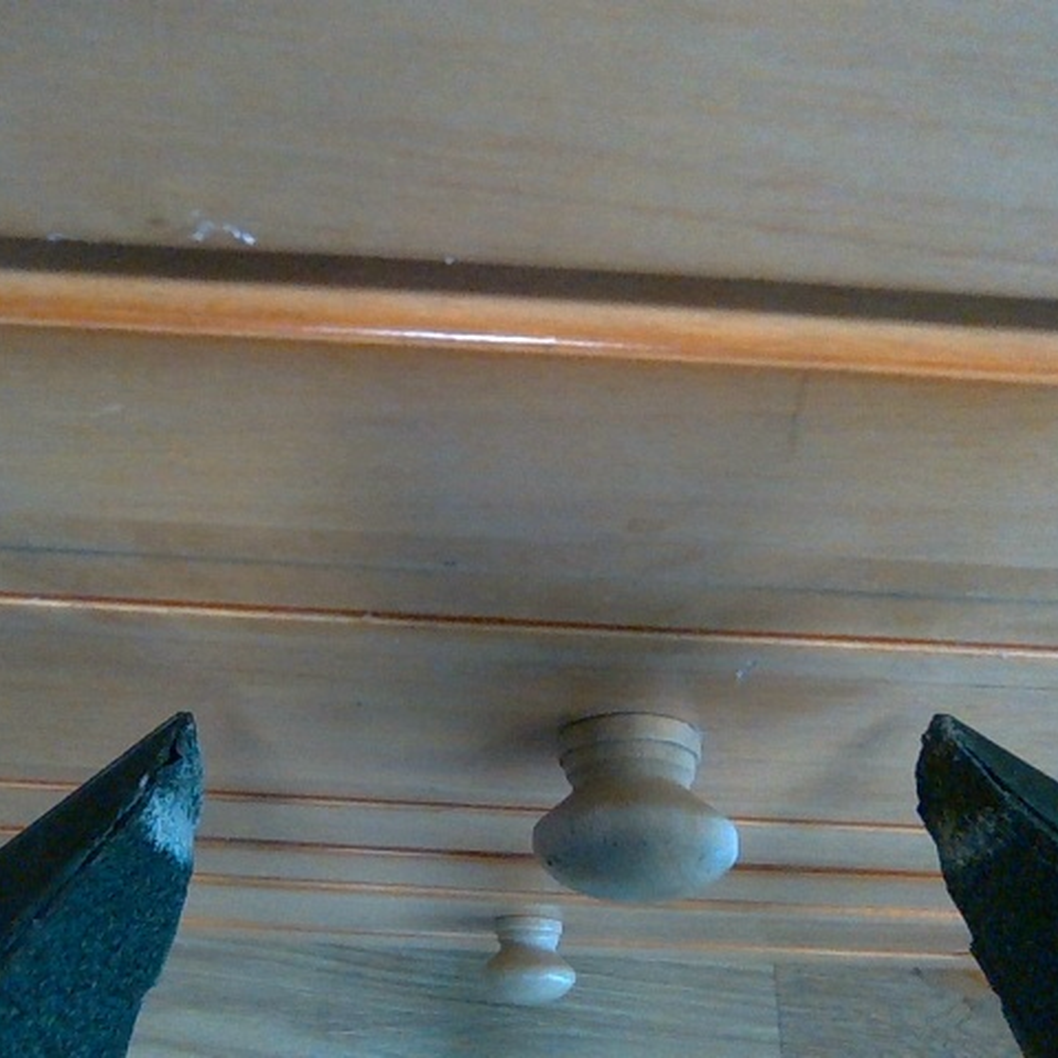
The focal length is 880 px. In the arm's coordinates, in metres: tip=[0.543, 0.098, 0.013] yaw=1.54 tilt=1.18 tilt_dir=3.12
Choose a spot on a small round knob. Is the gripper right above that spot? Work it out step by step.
Small round knob: pixel (525, 975)
Going straight down, the gripper lands at: (539, 736)
Gap right in the picture ≈ 0.008 m
Gap up in the picture ≈ 0.007 m (measured in the arm's xy plane; from this camera angle, the point appears below the landing spot)
Picture right, in the arm's axes = (cos(yaw), sin(yaw)) = (cos(1.54), sin(1.54)) = (0.031, 1.000)
Picture up, in the arm's axes = (-sin(yaw), cos(yaw)) = (-1.000, 0.031)
Move = gap right × picture right + gap up × picture up = 0.008 × (0.031, 1.000) + 0.007 × (-1.000, 0.031) = (-0.007, 0.008) m
New position = tip + move = (0.543, 0.098) + (-0.007, 0.008) = (0.536, 0.106) m
Distance to move = √((-0.007)² + 0.008²) = 0.011 m
Lined up (within 0.02 m)? 0.011 < 0.02, so yes
